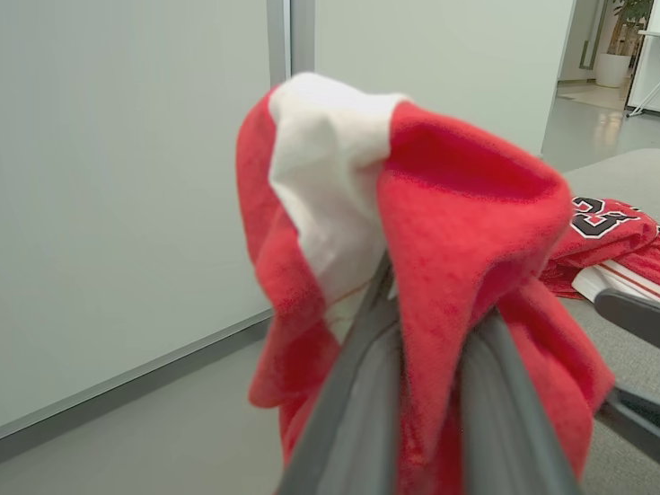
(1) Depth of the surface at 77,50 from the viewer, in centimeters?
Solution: 56.2
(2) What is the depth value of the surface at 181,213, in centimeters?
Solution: 72.4
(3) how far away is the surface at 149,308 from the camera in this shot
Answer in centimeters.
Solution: 75.6
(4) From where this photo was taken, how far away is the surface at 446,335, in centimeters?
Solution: 7.0
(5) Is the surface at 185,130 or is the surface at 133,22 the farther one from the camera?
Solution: surface at 185,130
